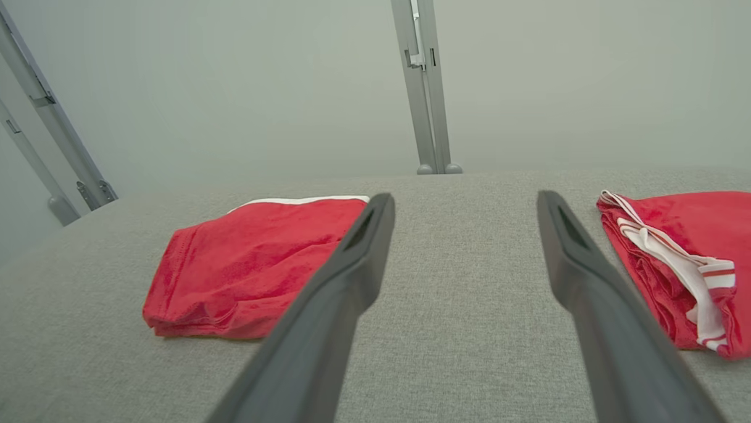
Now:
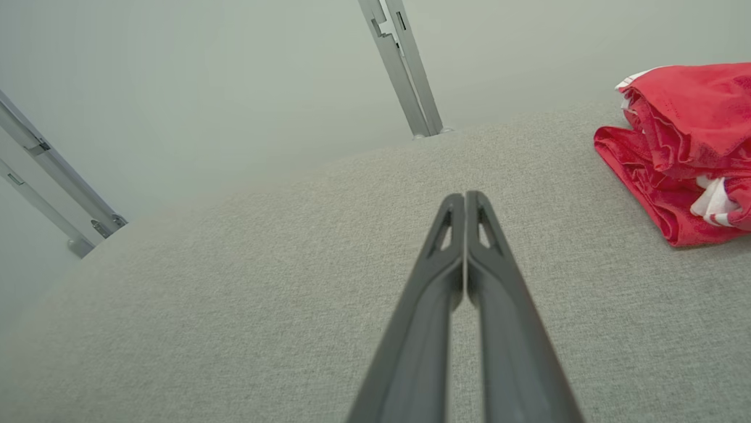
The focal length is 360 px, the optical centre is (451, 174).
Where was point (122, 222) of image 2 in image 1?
[108, 191]
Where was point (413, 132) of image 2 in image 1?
[421, 161]
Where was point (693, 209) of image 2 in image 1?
[688, 315]
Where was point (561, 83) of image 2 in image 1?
[571, 144]
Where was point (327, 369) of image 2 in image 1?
hidden
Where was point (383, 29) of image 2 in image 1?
[413, 60]
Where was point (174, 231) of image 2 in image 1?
[170, 220]
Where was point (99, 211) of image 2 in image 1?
[87, 174]
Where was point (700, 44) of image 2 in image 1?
[708, 135]
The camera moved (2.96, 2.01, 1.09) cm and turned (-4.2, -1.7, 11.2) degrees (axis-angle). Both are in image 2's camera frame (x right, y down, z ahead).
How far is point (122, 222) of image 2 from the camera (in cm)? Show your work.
Match in image 1: (108, 191)
Lens distortion: too large to triangulate
Estimated depth ~ 105.3 cm
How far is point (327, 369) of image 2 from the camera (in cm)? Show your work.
Match in image 1: hidden, so can't triangulate
Estimated depth ~ 24.7 cm
